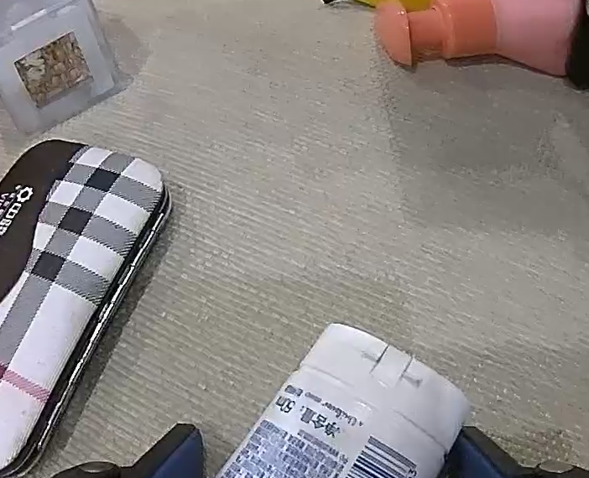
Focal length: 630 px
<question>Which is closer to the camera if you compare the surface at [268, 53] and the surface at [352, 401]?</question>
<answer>The surface at [352, 401]</answer>
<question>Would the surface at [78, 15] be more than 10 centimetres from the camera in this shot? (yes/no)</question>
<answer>Yes</answer>
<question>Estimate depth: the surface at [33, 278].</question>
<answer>15.8 centimetres</answer>
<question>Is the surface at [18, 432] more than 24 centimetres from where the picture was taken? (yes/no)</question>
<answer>No</answer>
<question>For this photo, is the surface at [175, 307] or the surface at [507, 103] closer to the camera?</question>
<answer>The surface at [175, 307]</answer>
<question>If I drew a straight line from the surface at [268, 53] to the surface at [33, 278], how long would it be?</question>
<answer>12.6 centimetres</answer>
